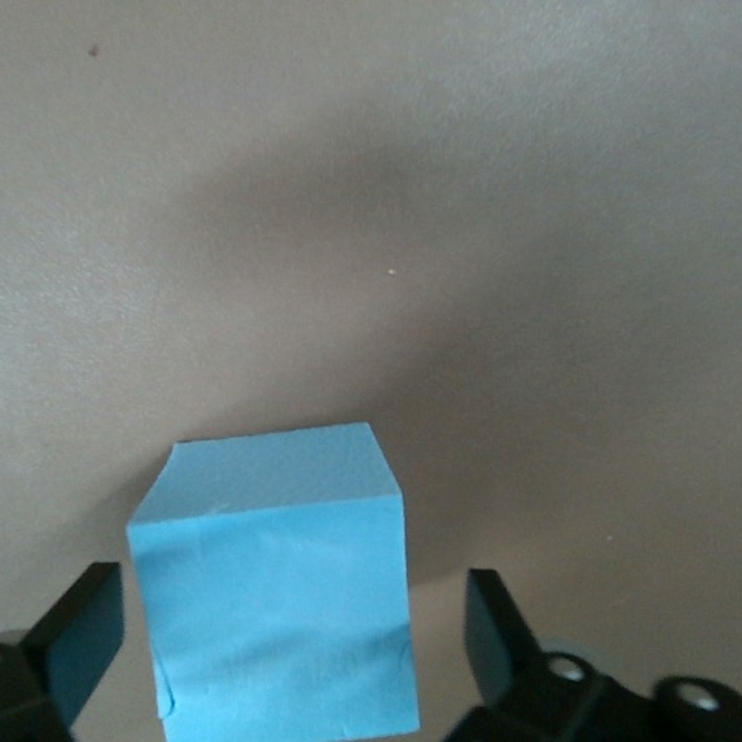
### How far are the pincers' tips from the block @ (272,605)?
Estimated at 0.038 m.

